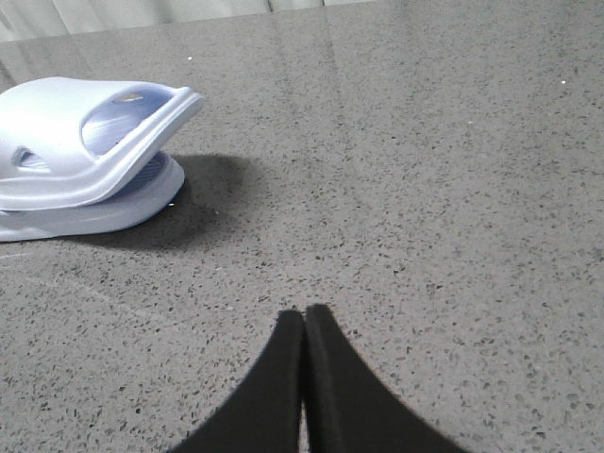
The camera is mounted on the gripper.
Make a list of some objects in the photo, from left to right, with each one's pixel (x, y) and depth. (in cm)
- white plastic object: [65, 142], 24.4 cm
- white plastic object: [159, 180], 30.8 cm

